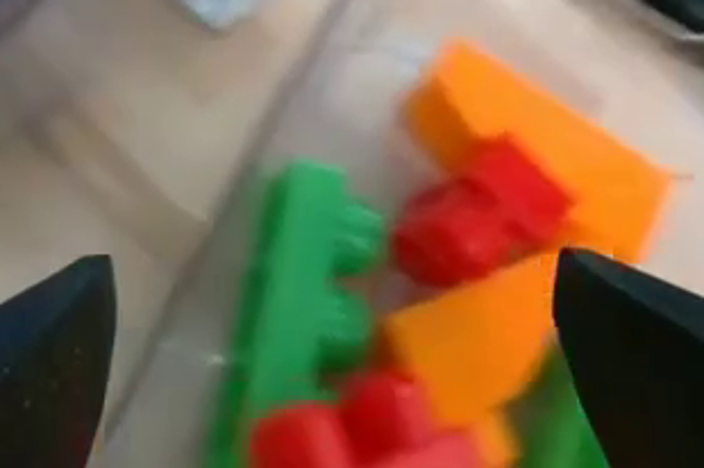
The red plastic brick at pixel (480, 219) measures 3 cm across.
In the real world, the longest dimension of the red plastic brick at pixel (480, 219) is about 5 cm.
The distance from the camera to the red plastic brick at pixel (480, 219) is 23 cm.
